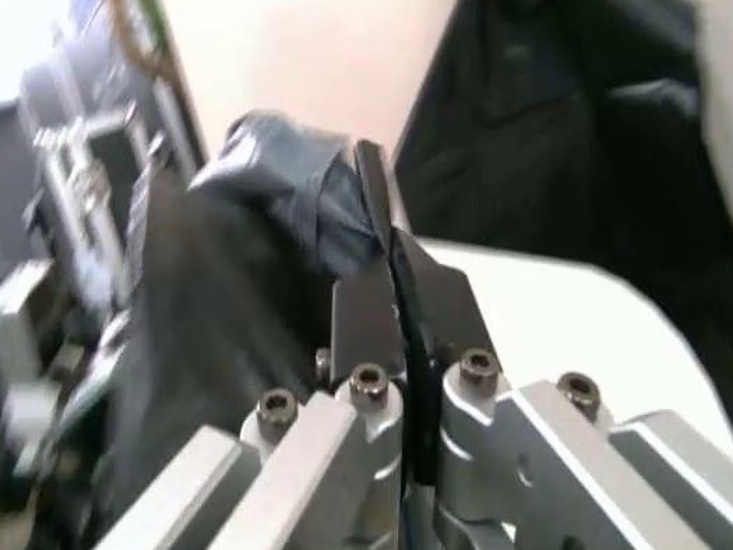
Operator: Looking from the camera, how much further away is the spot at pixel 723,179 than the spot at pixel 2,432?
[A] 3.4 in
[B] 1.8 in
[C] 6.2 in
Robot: A
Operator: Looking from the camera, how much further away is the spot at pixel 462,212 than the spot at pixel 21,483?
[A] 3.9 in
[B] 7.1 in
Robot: B
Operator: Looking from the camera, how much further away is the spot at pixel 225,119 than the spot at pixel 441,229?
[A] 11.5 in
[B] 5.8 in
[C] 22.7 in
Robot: A
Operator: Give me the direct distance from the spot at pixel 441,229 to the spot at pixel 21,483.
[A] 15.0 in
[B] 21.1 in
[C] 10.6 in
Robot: A
